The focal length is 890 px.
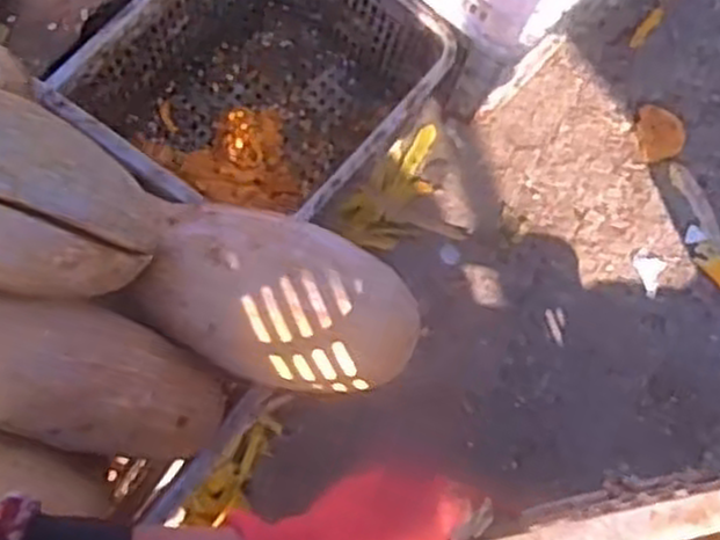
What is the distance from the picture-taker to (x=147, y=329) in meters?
0.673

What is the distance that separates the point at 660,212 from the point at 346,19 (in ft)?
1.785

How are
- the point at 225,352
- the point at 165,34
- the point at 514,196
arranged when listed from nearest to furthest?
1. the point at 225,352
2. the point at 165,34
3. the point at 514,196

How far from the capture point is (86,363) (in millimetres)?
630

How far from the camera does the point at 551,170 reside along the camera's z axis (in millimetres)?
1378

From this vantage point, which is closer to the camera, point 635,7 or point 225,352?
point 225,352

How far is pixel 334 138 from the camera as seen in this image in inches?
53.87

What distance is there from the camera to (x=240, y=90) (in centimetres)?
134.9

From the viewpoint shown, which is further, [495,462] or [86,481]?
[495,462]

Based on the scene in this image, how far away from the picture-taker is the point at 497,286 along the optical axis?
133.5 centimetres

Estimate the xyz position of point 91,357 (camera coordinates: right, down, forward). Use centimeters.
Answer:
(-19.4, 6.2, 63.4)

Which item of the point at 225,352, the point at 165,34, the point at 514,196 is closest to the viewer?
the point at 225,352

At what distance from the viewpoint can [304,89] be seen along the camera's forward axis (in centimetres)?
136.7

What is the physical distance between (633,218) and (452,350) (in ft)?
1.096

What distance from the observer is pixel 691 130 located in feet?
4.547

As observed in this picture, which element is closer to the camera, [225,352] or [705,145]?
[225,352]

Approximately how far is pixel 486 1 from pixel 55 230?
2.172ft

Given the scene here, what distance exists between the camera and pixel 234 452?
4.160 ft

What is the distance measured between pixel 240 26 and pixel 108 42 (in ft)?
1.164

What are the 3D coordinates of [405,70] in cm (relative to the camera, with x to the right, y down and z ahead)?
(6.3, -29.3, 129.6)

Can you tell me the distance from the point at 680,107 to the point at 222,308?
38.33 inches

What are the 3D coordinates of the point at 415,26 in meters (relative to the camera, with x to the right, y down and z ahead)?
(0.074, -0.333, 1.208)

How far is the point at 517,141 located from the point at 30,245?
0.931m
